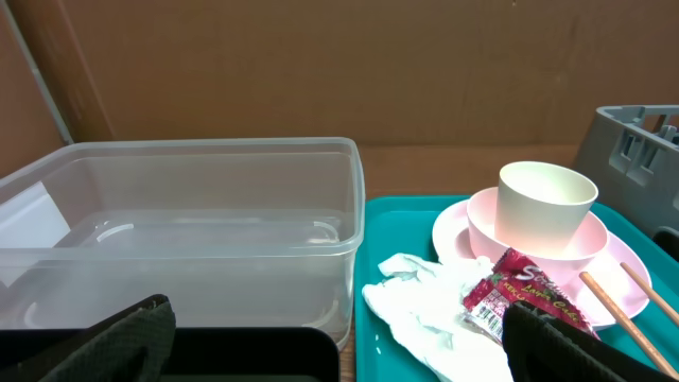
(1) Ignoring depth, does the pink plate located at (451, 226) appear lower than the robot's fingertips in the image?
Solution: nope
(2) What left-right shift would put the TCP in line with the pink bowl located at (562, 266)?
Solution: right by 17.8 centimetres
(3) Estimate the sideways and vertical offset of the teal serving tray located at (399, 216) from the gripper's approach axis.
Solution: right by 7.1 centimetres / down by 13.8 centimetres
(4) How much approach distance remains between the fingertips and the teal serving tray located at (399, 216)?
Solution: ~29.1 centimetres
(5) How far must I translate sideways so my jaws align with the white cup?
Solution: right by 16.4 centimetres
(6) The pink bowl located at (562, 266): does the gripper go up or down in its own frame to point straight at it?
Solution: down
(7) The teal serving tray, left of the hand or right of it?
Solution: right
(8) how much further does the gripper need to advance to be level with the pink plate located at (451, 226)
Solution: ~25.4 centimetres
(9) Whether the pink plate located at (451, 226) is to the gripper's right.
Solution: yep
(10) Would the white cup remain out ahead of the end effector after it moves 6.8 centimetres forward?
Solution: yep
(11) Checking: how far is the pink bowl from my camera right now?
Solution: ~27.3 centimetres
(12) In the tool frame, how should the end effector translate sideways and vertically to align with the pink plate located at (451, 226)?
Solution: right by 12.2 centimetres / down by 12.9 centimetres
